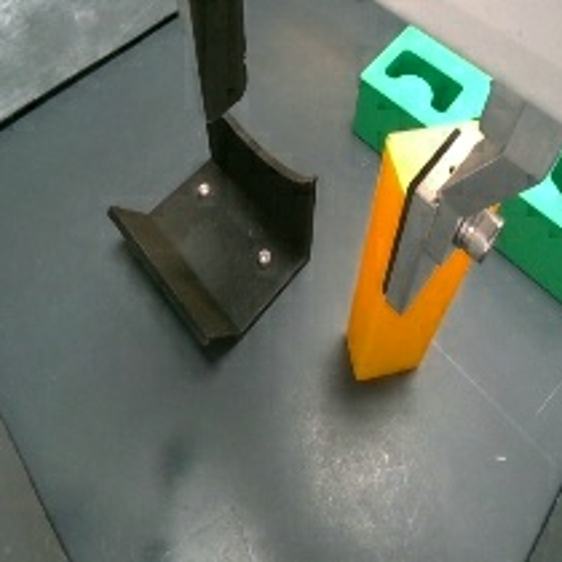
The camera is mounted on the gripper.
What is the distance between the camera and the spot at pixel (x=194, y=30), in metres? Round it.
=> 0.13 m.
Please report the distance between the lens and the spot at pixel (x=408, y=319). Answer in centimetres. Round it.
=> 25 cm.
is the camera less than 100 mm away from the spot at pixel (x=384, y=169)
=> No.
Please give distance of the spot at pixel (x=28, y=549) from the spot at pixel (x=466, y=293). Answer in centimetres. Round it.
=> 33 cm.
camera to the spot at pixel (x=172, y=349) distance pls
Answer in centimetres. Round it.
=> 31 cm.
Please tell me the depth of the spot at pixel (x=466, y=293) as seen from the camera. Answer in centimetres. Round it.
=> 33 cm.
